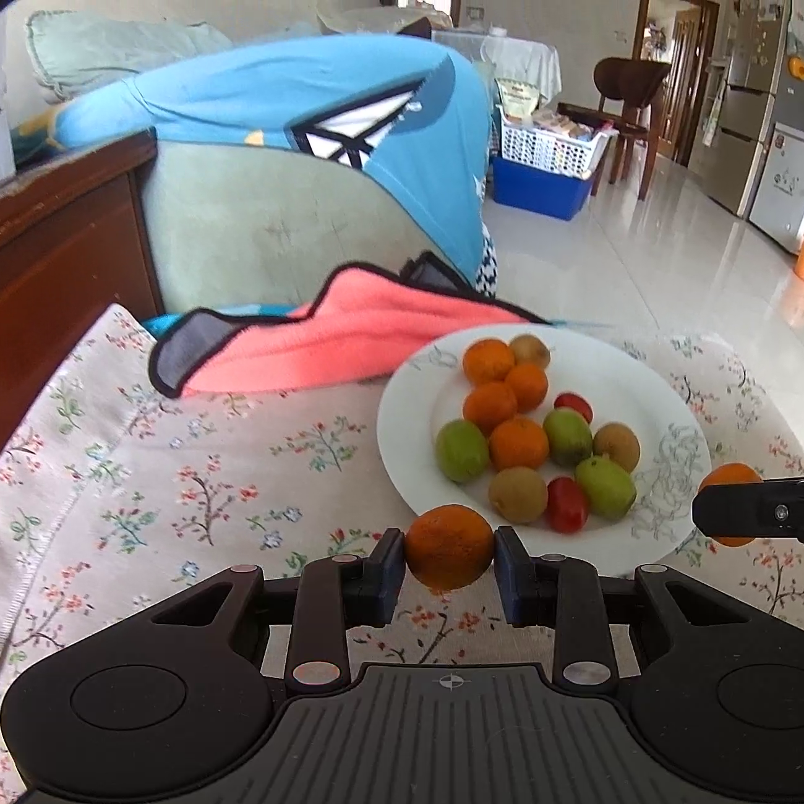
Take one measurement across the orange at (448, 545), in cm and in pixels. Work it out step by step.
Real span ≈ 2.5 cm
Edge pixels: (438, 507), (460, 587)
Span in pixels = √((460 − 438)² + (587 − 507)²) = 83 px
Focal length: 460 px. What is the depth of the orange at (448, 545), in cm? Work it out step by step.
Depth = focal length × real span ÷ span in pixels = 460 × 2.5 ÷ 83 = 13.9 cm
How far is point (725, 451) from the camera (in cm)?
29.1
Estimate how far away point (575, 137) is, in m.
1.37
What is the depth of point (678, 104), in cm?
334.6
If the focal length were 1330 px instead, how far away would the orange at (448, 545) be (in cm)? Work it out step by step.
Depth = focal length × real span ÷ span in pixels = 1330 × 2.5 ÷ 83 = 40.1 cm
